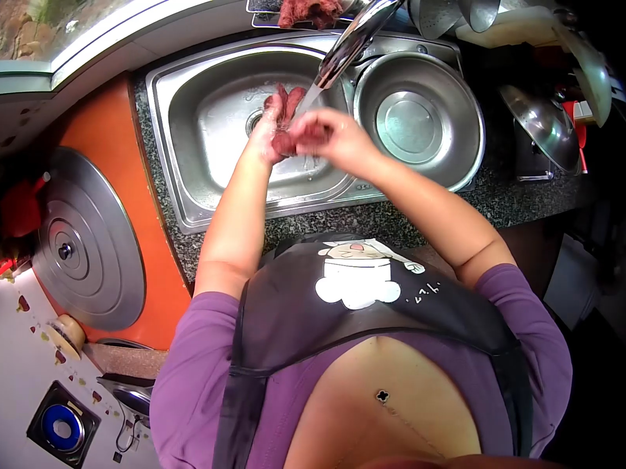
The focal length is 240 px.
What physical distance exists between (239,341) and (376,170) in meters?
0.262

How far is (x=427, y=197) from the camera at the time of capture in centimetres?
29.3

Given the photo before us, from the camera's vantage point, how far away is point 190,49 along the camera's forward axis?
1.235ft

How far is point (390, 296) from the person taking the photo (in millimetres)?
233

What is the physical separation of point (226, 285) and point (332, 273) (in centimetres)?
14.3

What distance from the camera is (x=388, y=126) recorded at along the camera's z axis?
57.8 centimetres

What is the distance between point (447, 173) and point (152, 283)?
0.863m

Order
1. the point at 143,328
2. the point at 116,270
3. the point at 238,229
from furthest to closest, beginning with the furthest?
the point at 143,328 > the point at 116,270 > the point at 238,229

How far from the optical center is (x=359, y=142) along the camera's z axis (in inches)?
11.81

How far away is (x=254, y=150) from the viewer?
1.310 ft

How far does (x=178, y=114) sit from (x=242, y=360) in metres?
0.573

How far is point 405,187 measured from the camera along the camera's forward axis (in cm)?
30.2

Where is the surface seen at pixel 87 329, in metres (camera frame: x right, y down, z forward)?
(-0.930, 0.401, 0.615)

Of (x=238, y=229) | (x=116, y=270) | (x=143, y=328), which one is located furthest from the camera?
(x=143, y=328)

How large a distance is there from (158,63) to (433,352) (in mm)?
716

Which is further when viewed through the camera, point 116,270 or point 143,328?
point 143,328

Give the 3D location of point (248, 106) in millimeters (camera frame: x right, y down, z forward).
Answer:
(-179, -383, 627)

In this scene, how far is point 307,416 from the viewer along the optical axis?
15.2 centimetres

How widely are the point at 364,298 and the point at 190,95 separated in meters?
0.596

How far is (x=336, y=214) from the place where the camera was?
56.7 cm

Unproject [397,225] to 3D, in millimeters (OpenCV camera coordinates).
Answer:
(216, -24, 595)

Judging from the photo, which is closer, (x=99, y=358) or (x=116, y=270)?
(x=116, y=270)

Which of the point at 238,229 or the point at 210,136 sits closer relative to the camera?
the point at 238,229
